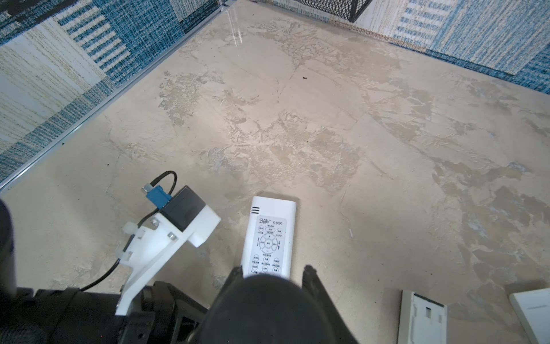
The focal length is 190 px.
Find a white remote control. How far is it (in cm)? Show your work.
Pixel: (270, 232)
Edge pixels: (245, 236), (292, 240)
Span in pixels = sqrt((292 - 245)^2 + (240 - 236)^2) = 47 px
Physical span ≈ 5.4 cm
Depth = focal length * physical span / span in pixels = 190 * 5.4 / 47 = 21.8 cm
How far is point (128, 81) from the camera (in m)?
0.41
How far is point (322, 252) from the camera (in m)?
0.22
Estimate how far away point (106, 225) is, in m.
0.26
